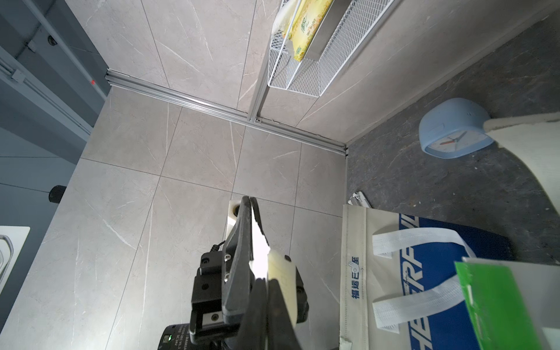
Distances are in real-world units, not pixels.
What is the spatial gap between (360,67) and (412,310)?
502 mm

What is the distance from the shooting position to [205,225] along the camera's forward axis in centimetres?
67.6

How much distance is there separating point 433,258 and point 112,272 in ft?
2.568

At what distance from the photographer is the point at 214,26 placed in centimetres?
47.1

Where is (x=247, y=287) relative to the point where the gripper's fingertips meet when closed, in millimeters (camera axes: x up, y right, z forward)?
(-23, -16, 43)

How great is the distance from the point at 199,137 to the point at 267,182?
0.306 metres

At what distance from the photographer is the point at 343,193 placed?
2.766 ft

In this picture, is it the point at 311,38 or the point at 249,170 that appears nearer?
the point at 311,38

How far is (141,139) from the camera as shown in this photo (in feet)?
2.280

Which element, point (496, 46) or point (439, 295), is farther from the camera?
point (496, 46)

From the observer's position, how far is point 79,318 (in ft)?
1.768

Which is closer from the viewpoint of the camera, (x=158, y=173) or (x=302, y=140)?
(x=158, y=173)

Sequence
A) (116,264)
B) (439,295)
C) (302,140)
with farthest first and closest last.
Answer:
(302,140) → (116,264) → (439,295)

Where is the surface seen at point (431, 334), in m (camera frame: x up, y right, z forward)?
(-0.189, 0.206, 0.250)

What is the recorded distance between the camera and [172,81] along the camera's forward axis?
0.691 meters

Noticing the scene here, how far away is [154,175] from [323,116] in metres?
0.632

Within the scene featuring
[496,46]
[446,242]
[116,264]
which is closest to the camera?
[446,242]

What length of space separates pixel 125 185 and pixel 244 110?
477 millimetres

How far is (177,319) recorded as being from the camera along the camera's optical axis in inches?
23.30

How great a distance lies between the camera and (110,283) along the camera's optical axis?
0.574 m

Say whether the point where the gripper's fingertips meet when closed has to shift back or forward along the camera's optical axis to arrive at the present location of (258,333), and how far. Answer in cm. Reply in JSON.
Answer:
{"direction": "back", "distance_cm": 3.3}

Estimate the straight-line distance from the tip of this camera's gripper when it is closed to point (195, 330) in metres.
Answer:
0.099

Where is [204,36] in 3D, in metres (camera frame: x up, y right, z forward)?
(0.332, -0.166, 0.500)

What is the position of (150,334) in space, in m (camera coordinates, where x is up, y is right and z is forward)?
(-0.429, -0.346, 0.567)

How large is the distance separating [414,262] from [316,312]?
0.533m

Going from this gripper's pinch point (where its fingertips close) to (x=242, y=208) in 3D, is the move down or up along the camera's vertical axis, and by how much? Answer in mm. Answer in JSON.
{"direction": "up", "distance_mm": 27}

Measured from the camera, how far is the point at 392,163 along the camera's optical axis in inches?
22.56
